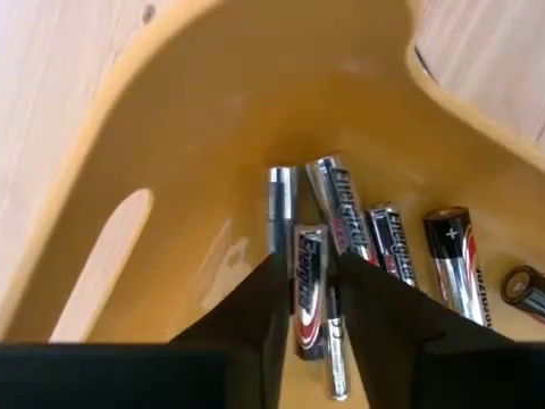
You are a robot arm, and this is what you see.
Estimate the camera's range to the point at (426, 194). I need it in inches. approximately 5 inches
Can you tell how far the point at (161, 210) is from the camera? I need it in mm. approximately 127 millimetres
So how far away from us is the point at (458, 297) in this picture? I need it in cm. approximately 12 centimetres
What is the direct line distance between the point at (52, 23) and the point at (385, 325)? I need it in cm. approximately 14 centimetres
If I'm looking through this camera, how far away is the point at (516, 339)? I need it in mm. approximately 127 millimetres
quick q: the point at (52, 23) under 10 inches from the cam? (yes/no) yes
